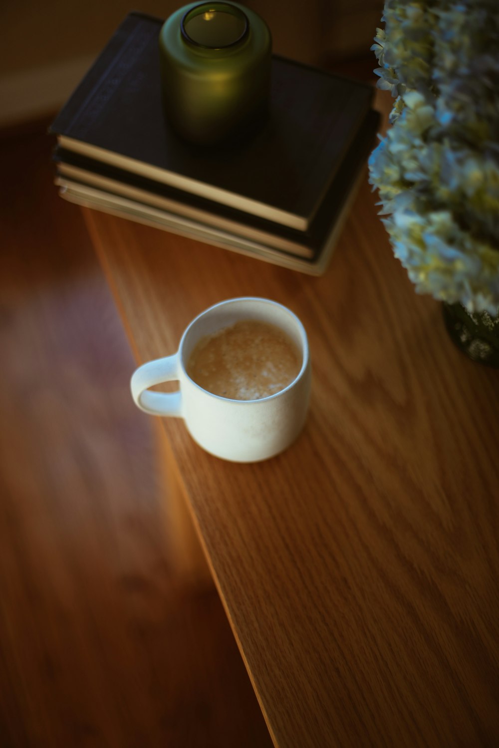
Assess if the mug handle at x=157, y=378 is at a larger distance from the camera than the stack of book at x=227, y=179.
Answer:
no
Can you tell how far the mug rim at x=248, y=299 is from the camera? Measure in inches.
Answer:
25.3 in from the camera.
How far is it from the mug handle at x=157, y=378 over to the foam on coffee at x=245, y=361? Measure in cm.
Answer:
Approximately 6.2 cm.
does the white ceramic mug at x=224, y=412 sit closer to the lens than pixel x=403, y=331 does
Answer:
yes
